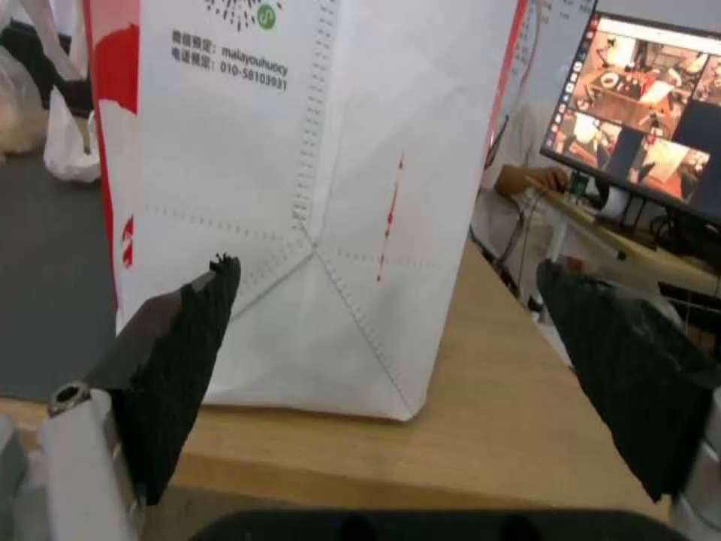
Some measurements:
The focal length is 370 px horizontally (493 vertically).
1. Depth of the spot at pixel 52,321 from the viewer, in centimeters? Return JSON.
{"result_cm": 27.3}
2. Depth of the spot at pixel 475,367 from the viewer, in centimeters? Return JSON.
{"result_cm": 35.6}
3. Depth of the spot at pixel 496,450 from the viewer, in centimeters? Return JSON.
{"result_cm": 27.7}
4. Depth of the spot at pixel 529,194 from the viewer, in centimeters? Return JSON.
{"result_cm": 169.2}
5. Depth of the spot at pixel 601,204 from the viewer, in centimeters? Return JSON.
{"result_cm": 121.1}
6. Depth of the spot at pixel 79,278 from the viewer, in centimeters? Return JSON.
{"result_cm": 31.8}
